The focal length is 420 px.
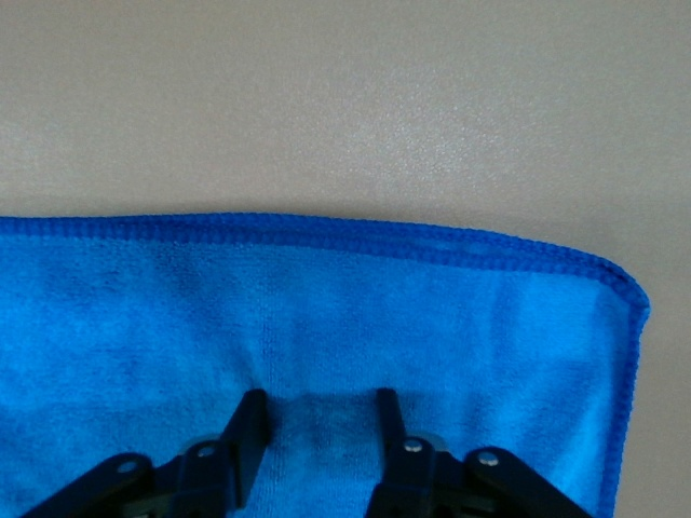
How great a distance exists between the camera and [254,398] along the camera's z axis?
15.0 centimetres

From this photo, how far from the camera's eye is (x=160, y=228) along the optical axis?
0.465 ft

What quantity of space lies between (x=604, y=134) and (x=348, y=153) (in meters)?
0.087

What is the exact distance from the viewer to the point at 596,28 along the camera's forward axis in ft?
0.446

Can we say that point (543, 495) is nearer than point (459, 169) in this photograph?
Yes

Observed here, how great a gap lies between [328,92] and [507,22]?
63mm

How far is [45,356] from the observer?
0.483ft

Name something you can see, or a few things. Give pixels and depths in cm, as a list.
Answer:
- cloth (319, 417): 15.2 cm
- towel (323, 314): 14.7 cm

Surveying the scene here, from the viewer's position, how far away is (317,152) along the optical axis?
0.462 feet

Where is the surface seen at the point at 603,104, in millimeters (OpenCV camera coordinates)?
(86, -53, 140)

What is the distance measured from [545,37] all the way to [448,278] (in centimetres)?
8.6

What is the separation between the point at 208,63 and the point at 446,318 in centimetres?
11.8

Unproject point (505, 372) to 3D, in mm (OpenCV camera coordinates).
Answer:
(56, 40, 148)

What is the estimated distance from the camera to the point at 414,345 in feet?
0.486

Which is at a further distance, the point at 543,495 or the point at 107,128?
the point at 107,128

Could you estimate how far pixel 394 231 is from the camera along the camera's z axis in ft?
0.469

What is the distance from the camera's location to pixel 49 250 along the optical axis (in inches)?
5.61
